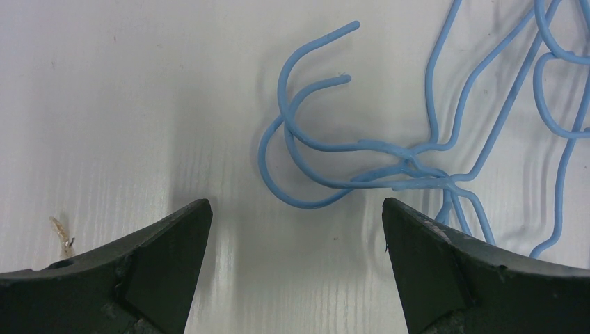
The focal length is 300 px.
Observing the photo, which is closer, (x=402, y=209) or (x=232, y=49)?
(x=402, y=209)

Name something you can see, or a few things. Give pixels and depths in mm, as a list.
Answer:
- hooks (306, 142): 164 mm

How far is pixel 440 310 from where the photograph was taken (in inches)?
3.58

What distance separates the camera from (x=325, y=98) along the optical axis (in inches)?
6.59

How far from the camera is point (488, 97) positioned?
0.18 m

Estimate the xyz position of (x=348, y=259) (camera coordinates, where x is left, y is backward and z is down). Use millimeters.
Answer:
(-27, -165, 50)

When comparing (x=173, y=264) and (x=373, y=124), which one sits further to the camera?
(x=373, y=124)

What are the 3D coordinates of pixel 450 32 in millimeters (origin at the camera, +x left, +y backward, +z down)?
(-92, -181, -82)

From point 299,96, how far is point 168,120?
7.0 cm

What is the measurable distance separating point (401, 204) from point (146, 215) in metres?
0.12

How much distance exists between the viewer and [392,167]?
17.0 centimetres

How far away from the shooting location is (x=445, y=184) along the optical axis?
174mm

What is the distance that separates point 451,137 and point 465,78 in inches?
1.50

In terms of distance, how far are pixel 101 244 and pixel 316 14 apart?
166mm

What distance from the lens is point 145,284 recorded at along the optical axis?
84 mm

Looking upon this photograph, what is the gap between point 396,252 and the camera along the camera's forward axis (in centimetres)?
13.0

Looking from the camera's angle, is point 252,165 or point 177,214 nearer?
point 177,214

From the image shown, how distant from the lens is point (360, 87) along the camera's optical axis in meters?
0.17
